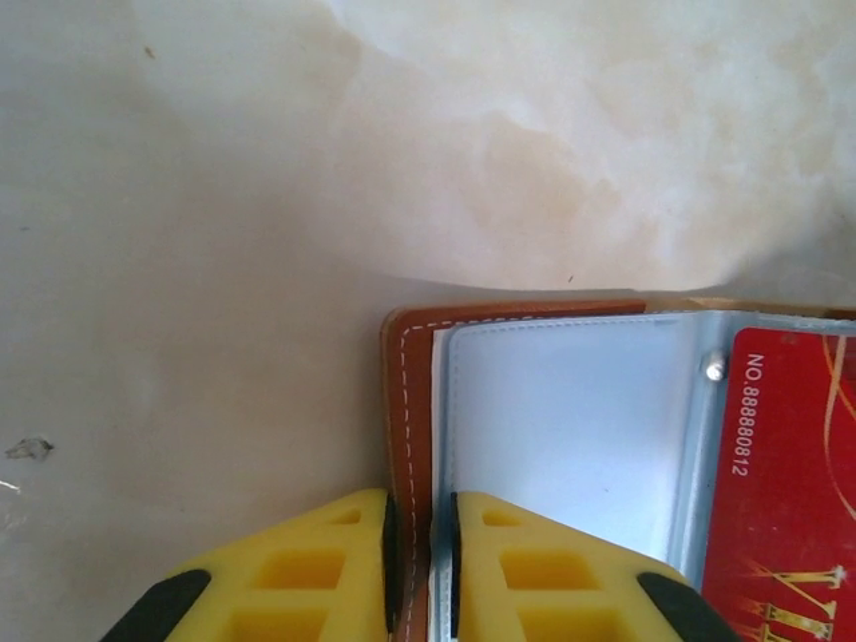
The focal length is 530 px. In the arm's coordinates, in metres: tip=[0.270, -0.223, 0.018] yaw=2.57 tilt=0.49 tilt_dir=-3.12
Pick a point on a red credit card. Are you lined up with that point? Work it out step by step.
Red credit card: at (780, 565)
Where the gripper would land: (423, 517)
Offset right in the picture ≈ 0.070 m
Offset up in the picture ≈ -0.016 m
Picture right, in the arm's axes = (cos(yaw), sin(yaw)) = (cos(2.57), sin(2.57)) = (-0.841, 0.541)
Picture up, in the arm's axes = (-sin(yaw), cos(yaw)) = (-0.541, -0.841)
Move = offset right · picture right + offset up · picture up = 0.070 · (-0.841, 0.541) + (-0.016) · (-0.541, -0.841) = (-0.050, 0.051) m
Target = tip + move = (0.270, -0.223) + (-0.050, 0.051) = (0.220, -0.172) m
Length of the move = √((-0.050)² + 0.051²) = 0.071 m
Lined up (within 0.02 m)? 0.071 ≥ 0.02, so no
